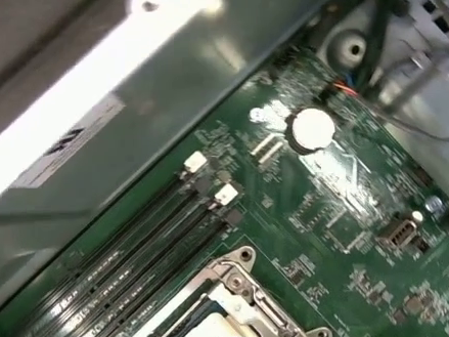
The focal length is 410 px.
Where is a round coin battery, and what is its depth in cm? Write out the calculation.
Location: (311, 127)
Opposite edges: (286, 139), (333, 119)
Size in pixels = √((333 - 286)² + (139 - 119)²) = 51 px
True size ≈ 2.5 cm
Depth = focal length · true size / size in pixels = 410 · 2.5 / 51 = 20.1 cm
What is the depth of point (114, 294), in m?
0.20
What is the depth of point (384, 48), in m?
0.23
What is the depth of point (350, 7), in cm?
22.2
